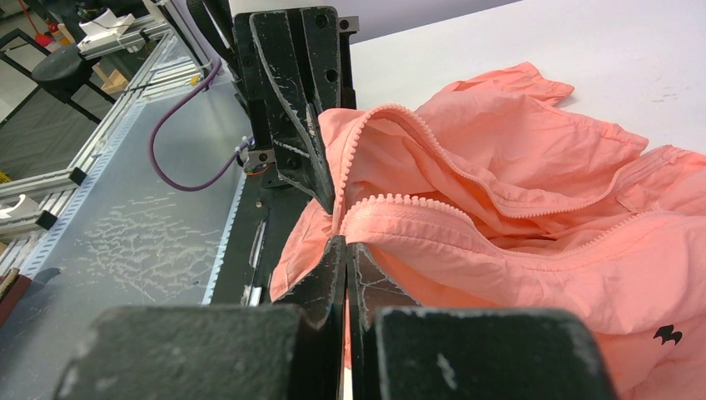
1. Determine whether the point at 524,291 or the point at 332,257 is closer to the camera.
the point at 332,257
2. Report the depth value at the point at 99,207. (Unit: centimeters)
approximately 64.2 centimetres
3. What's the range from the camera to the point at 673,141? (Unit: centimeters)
approximately 40.0 centimetres
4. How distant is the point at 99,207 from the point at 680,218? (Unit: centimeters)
approximately 78.2 centimetres
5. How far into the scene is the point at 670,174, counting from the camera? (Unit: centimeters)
approximately 33.8 centimetres
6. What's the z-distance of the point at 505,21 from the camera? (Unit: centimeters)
approximately 63.9 centimetres
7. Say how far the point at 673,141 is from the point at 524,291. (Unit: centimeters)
approximately 36.4 centimetres
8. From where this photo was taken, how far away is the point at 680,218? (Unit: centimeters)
approximately 23.0 centimetres
